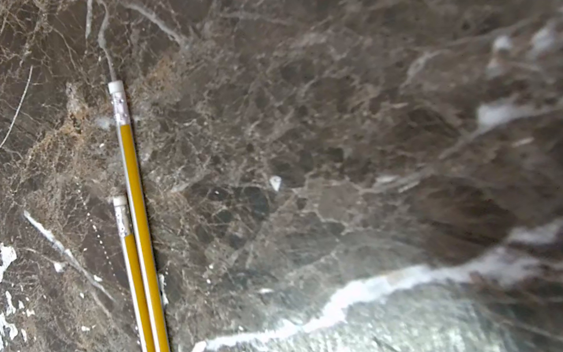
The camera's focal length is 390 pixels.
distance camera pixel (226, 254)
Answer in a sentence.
In this image, the depth of pixel (226, 254) is roughly 16.9 cm.
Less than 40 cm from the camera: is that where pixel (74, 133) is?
yes
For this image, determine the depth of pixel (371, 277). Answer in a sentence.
The z-distance from the camera to pixel (371, 277) is 14.9 cm.
